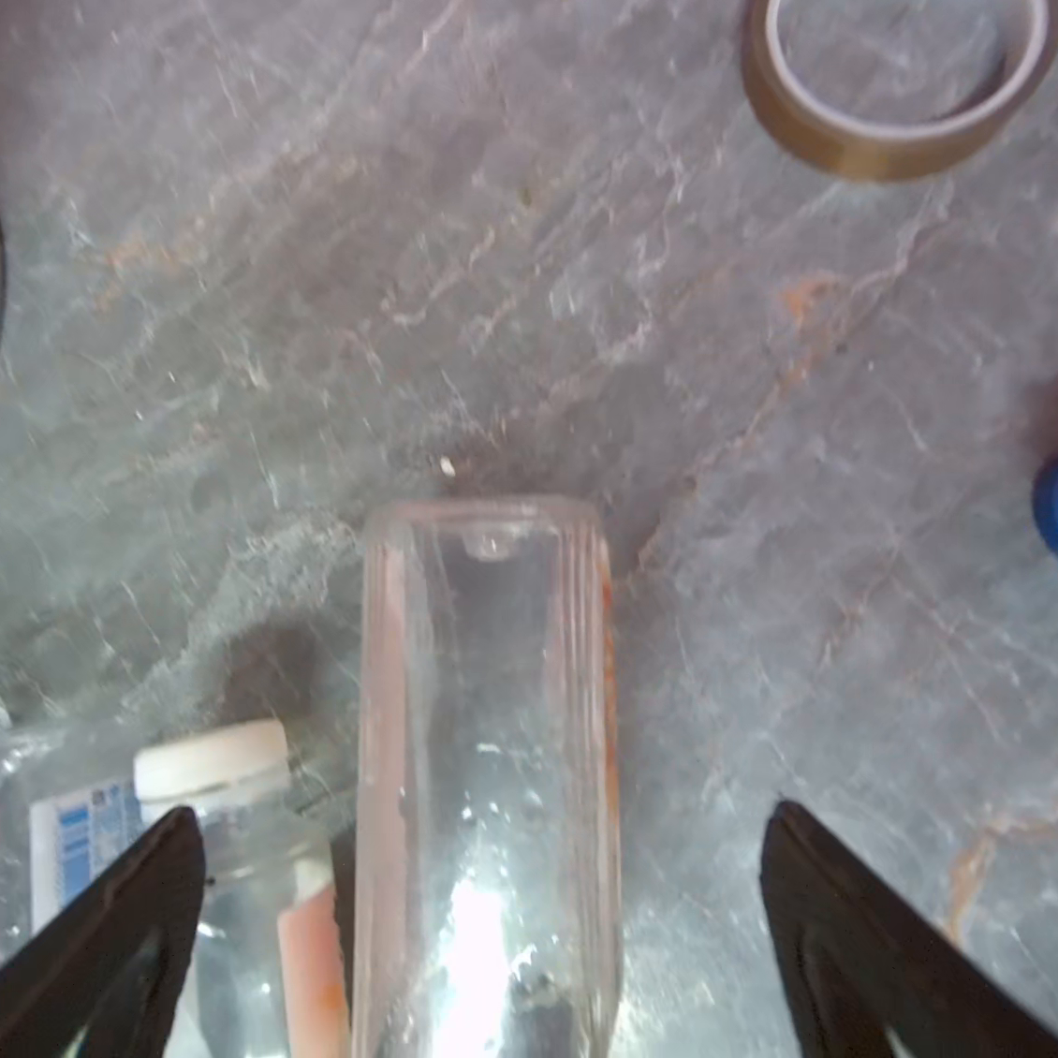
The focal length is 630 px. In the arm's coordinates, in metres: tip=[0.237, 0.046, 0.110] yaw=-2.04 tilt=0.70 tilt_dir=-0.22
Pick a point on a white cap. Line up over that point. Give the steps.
White cap: at (189, 767)
Going straight down, the gripper lands at: (537, 728)
Error right in the image ≈ -0.085 m
Error up in the image ≈ -0.004 m
Image right, in the arm's axes = (cos(yaw), sin(yaw)) = (cos(-2.04), sin(-2.04)) = (-0.452, -0.892)
Image up, in the arm's axes = (-sin(yaw), cos(yaw)) = (0.892, -0.452)
Move = error right × image right + error up × image up = -0.085 × (-0.452, -0.892) + (-0.004) × (0.892, -0.452) = (0.035, 0.078) m
New position = tip + move = (0.237, 0.046) + (0.035, 0.078) = (0.272, 0.124) m
Length of the move = √(0.035² + 0.078²) = 0.085 m
Lined up already (within 0.02 m)? 0.085 ≥ 0.02, so no
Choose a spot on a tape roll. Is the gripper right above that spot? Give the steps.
Tape roll: at (851, 147)
Going straight down, the gripper lands at: (537, 728)
Error right in the image ≈ 0.107 m
Error up in the image ≈ 0.171 m
Image right, in the arm's axes = (cos(yaw), sin(yaw)) = (cos(-2.04), sin(-2.04)) = (-0.452, -0.892)
Image up, in the arm's axes = (-sin(yaw), cos(yaw)) = (0.892, -0.452)
Move = error right × image right + error up × image up = 0.107 × (-0.452, -0.892) + 0.171 × (0.892, -0.452) = (0.104, -0.173) m
New position = tip + move = (0.237, 0.046) + (0.104, -0.173) = (0.341, -0.127) m
Length of the move = √(0.104² + (-0.173)²) = 0.202 m
Lined up (within 0.02 m)? 0.202 ≥ 0.02, so no
